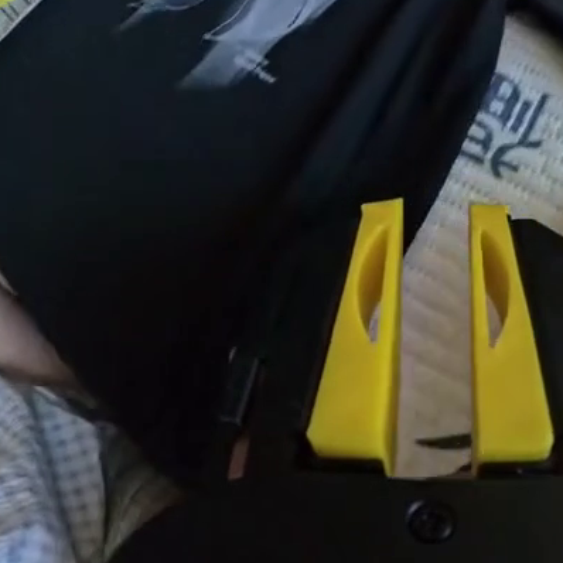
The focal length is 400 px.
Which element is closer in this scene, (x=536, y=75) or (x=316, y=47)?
(x=536, y=75)

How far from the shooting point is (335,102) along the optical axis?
21.5cm

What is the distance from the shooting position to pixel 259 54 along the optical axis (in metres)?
0.243

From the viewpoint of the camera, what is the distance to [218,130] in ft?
0.792

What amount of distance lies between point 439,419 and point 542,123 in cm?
16.6

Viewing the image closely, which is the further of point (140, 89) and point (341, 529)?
point (140, 89)

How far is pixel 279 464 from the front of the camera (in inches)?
2.57

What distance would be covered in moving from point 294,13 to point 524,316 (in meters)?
0.261

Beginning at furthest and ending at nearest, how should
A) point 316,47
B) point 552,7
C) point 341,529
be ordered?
point 316,47 → point 552,7 → point 341,529

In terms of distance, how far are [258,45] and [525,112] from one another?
0.182 meters

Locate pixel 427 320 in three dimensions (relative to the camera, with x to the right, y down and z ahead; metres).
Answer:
(0.069, 0.020, 0.182)

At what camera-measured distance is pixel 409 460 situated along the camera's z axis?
0.566 ft

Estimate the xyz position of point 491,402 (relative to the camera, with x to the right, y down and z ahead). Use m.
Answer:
(0.034, 0.022, 0.060)

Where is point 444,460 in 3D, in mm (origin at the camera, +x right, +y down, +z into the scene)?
(69, 86, 166)

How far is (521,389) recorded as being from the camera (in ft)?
0.195

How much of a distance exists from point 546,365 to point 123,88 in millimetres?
321

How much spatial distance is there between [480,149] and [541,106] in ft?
0.152

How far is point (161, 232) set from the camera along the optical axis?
0.801 ft

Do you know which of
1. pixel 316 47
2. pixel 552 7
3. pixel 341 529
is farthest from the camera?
pixel 316 47

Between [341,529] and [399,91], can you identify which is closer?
[341,529]

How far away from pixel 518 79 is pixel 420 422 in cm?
19.7

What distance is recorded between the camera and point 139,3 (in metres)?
0.304

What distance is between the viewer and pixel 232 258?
0.225 m
